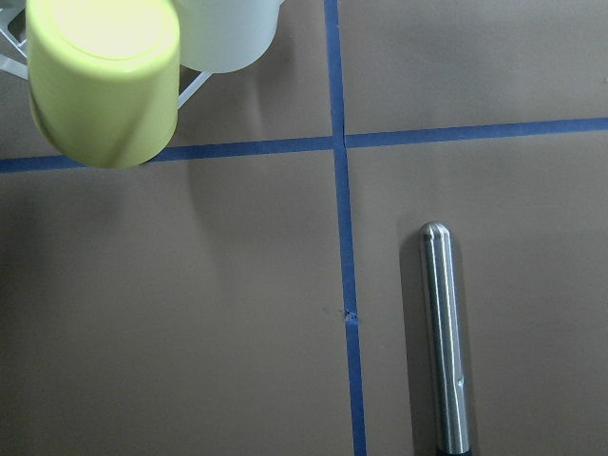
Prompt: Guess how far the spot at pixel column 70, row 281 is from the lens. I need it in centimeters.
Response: 32.9cm

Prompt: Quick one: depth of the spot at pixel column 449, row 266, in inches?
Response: 12.8in

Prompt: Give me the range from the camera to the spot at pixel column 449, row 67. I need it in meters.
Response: 0.328m

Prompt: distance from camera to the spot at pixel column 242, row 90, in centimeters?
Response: 32.4cm

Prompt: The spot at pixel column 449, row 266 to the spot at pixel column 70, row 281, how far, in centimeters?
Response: 28.1cm

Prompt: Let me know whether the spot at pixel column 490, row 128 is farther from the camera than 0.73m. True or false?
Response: false

